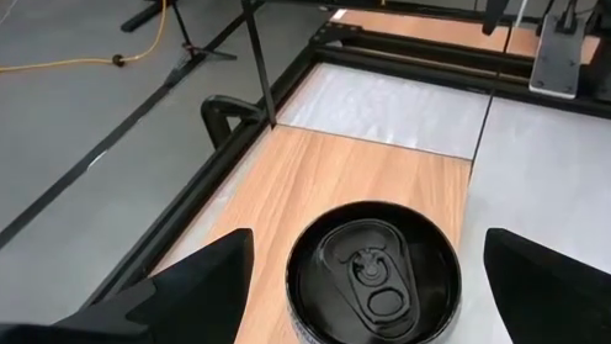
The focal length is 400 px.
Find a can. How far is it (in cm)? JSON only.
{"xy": [372, 264], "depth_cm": 12.6}
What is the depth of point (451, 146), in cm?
43.8
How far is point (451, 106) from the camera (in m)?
0.481
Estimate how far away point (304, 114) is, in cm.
49.0
